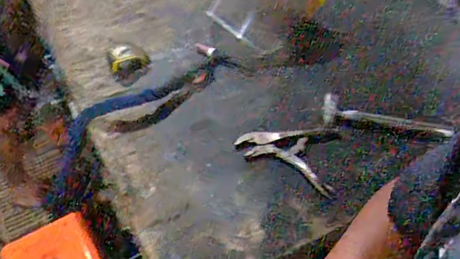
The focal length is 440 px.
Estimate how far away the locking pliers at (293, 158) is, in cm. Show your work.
Opposite edges: (246, 133), (338, 133)
Physical size across the view ≈ 19.3 cm
Size in pixels = 338 − 246 = 92 px
Depth = focal length × physical size ÷ size in pixels = 440 × 19.3 ÷ 92 = 92.3 cm
